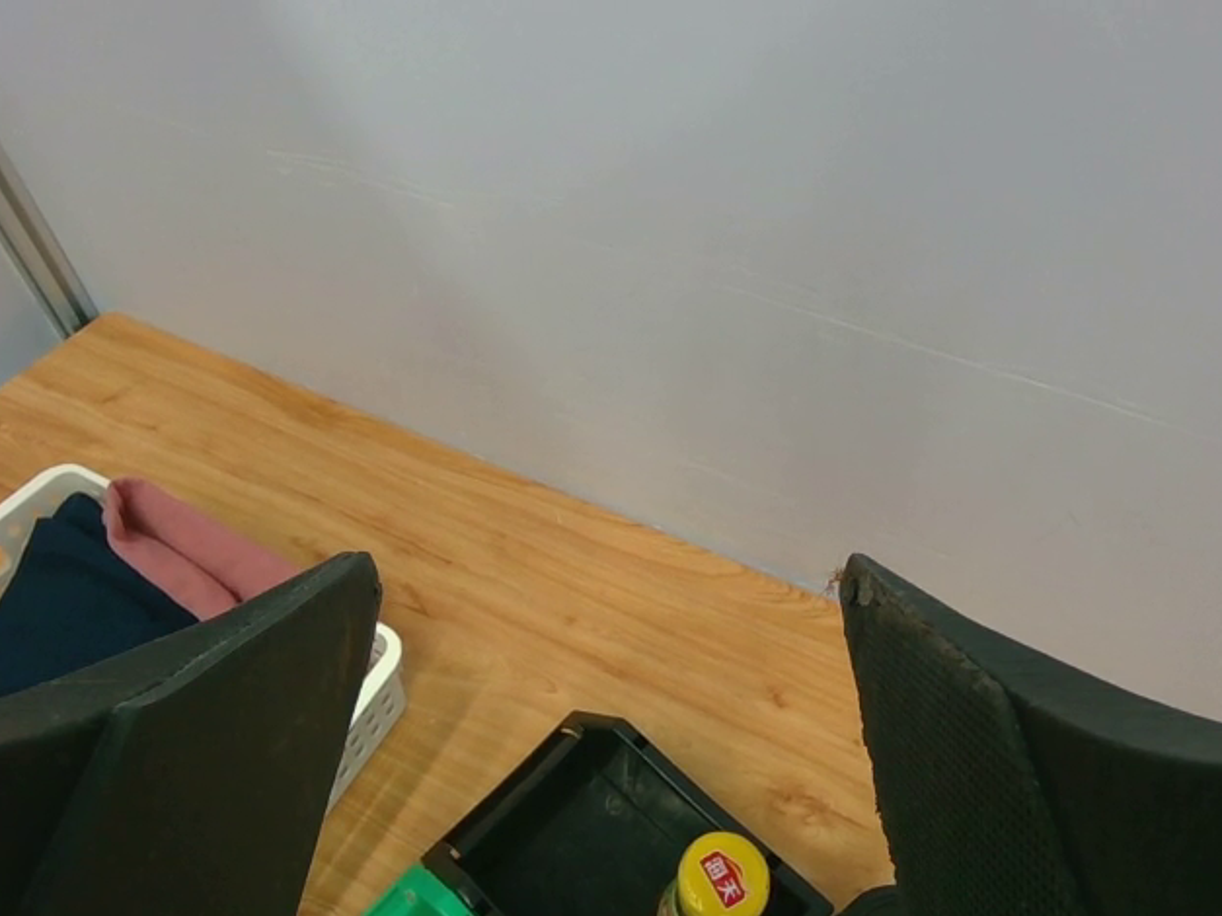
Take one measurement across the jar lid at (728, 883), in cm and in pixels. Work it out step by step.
Real size ≈ 3.3 cm
Edges: (677, 883), (768, 883)
Apparent size = 768 − 677 = 91 px
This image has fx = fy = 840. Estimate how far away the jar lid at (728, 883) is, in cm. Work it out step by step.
Distance = focal length × real size / apparent size = 840 × 3.3 / 91 = 30.5 cm
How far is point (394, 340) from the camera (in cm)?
62.5
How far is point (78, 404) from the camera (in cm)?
71.3
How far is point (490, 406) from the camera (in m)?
0.629
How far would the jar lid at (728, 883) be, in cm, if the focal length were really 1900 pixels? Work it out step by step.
Distance = focal length × real size / apparent size = 1900 × 3.3 / 91 = 68.9 cm
